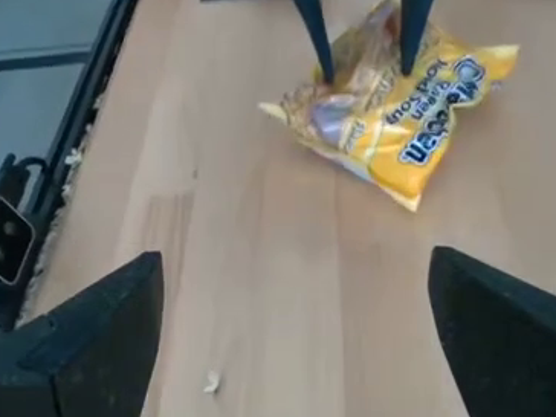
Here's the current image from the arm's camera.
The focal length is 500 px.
How far away does pixel x=352, y=199 sit from the point where this was shot? Answer in a sentence. In this image, the depth of pixel x=352, y=199 is roughly 0.315m.
depth from camera for pixel x=71, y=316
Answer in a sentence. In camera coordinates, pixel x=71, y=316 has a depth of 0.073m.
What distance separates pixel x=103, y=42 from the camera? Answer in a sentence. From the lens, pixel x=103, y=42 is about 0.445m away.
